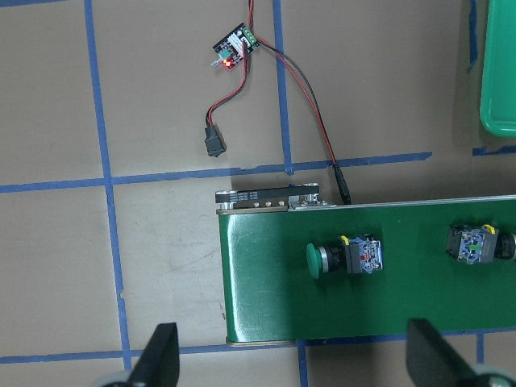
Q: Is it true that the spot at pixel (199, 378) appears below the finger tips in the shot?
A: Yes.
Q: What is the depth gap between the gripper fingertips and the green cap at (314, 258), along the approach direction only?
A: The axial distance from the jaws to the green cap at (314, 258) is 24.0 cm.
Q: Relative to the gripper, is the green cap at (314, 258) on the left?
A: no
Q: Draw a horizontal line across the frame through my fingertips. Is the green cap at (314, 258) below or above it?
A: In the frame, the green cap at (314, 258) is above the fingertips.
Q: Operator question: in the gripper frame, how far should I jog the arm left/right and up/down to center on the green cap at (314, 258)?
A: In the tool frame, pointing the fingers straight at the green cap at (314, 258) calls for a shift of 4.5 cm to the right and 3.8 cm down.
